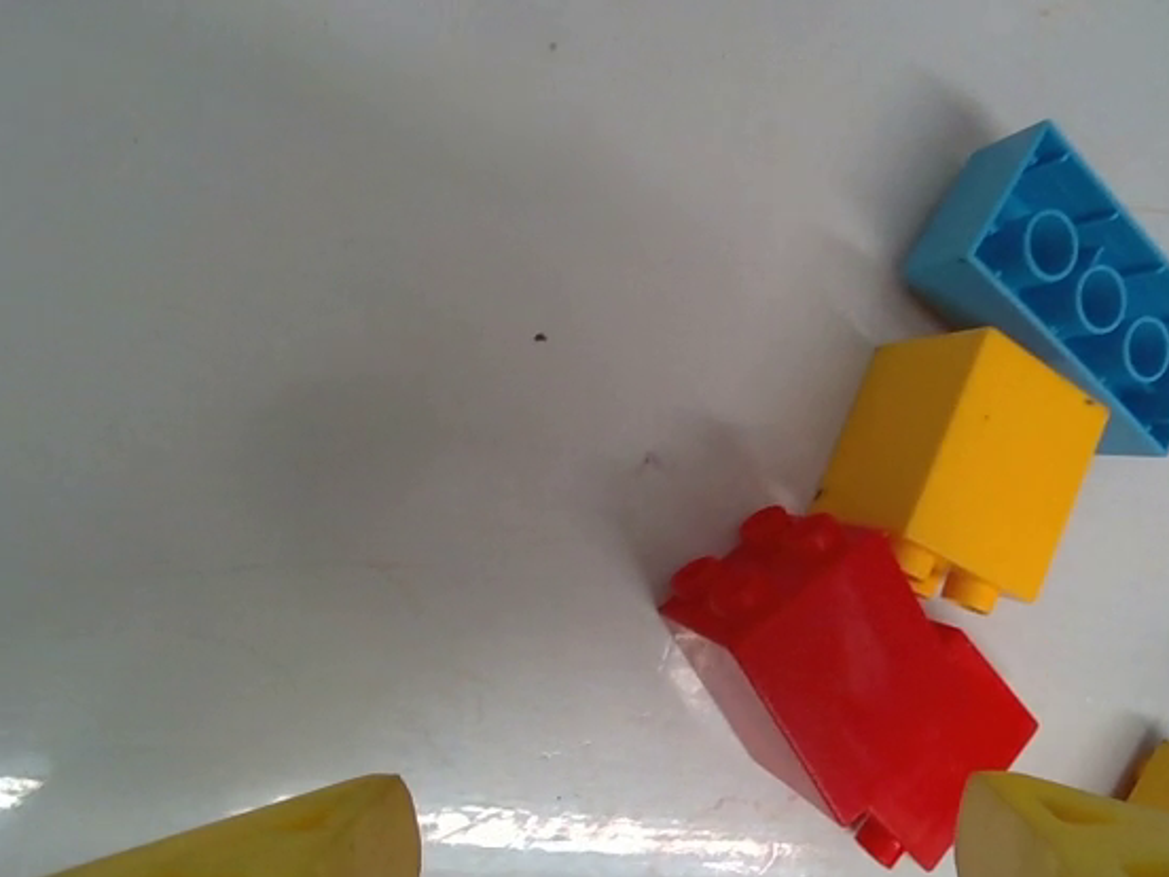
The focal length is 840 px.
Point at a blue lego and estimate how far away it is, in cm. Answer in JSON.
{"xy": [1068, 287], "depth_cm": 15.8}
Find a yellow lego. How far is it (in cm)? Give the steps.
Location: (964, 456)
Endpoints: (910, 584), (1012, 339)
Apparent span = √((1012 - 910)² + (584 - 339)²) = 265 px
Actual span ≈ 4.5 cm
Distance from the camera = focal length · actual span / apparent span = 840 · 4.5 / 265 = 14.3 cm
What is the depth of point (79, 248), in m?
0.116
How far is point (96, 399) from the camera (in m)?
0.118
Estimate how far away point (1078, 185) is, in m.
0.155
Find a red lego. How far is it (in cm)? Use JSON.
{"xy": [852, 683], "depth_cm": 13.3}
